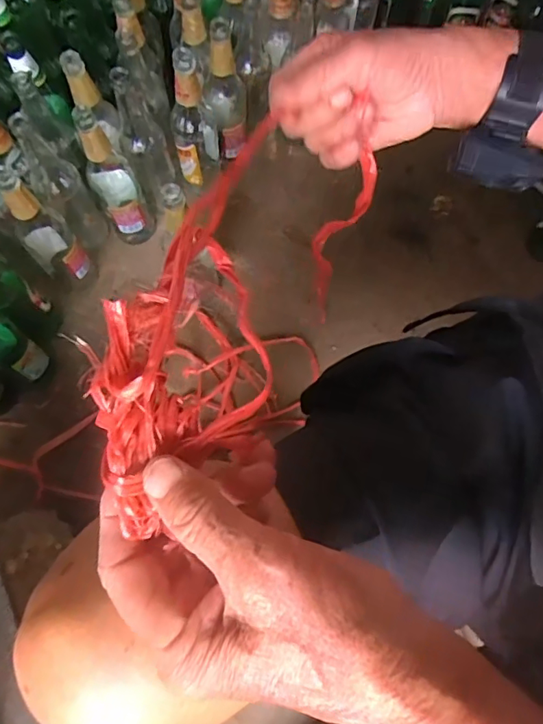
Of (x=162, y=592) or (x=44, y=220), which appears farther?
(x=44, y=220)

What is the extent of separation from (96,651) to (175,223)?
50.1cm

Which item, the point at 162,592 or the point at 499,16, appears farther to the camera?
the point at 499,16

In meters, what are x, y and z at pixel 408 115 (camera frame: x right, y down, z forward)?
(0.104, -0.187, 0.385)

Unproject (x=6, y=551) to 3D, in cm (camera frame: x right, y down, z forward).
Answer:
(-27.9, 20.0, 53.6)

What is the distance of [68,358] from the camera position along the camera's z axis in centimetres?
81.0

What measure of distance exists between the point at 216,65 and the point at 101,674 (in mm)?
764

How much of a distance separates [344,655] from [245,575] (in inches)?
1.72

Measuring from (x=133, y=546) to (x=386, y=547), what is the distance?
0.141 metres

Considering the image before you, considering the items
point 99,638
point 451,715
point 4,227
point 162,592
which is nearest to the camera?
point 451,715

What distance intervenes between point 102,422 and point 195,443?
41 millimetres

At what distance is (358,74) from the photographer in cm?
35.9

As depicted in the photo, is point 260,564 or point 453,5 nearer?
point 260,564

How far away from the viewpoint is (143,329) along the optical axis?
9.12 inches

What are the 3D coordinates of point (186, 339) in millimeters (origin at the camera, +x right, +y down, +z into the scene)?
(-136, -37, 817)

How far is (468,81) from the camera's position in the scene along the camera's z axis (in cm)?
36.4

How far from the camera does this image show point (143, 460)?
0.718ft

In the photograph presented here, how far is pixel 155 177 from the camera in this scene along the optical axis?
0.829 metres

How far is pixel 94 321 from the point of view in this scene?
0.808 meters

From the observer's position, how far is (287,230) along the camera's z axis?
0.888 metres

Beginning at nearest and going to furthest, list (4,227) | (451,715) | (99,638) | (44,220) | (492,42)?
1. (451,715)
2. (99,638)
3. (492,42)
4. (44,220)
5. (4,227)

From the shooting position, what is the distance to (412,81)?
36.4cm

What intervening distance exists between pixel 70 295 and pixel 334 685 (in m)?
0.775
